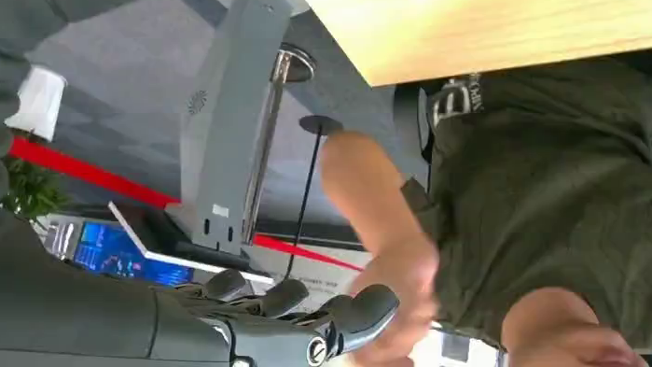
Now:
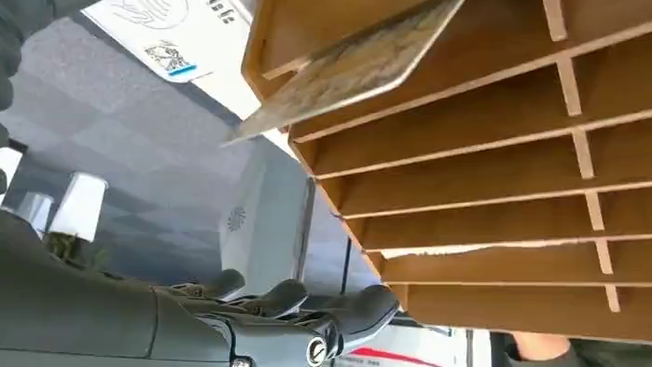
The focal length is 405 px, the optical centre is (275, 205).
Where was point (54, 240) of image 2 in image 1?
[9, 136]
